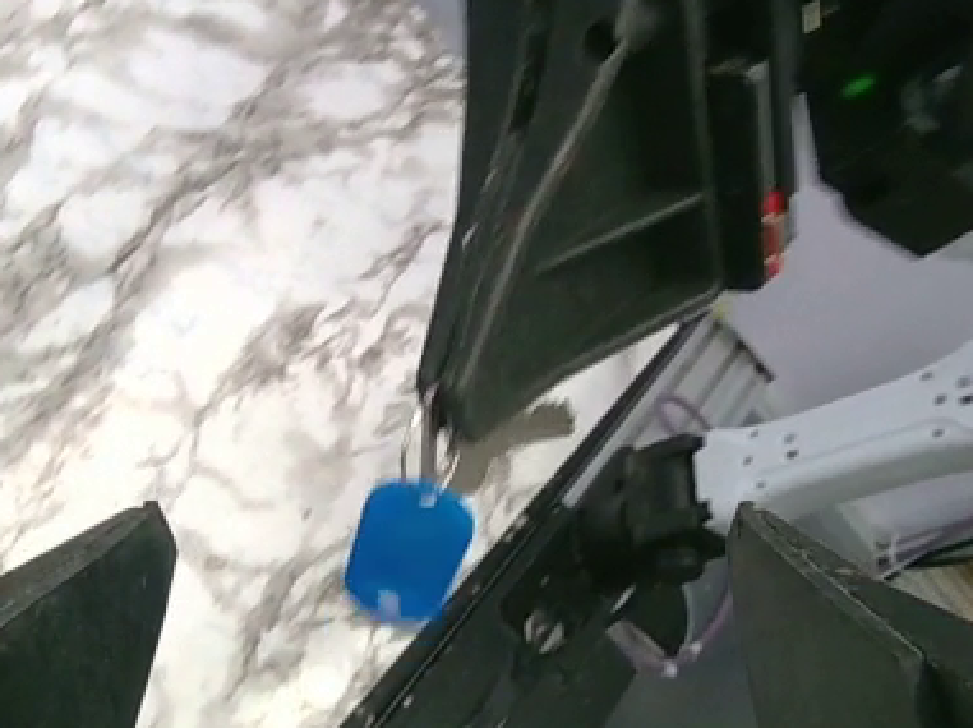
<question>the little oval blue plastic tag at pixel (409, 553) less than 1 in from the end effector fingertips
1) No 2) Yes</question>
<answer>1)</answer>
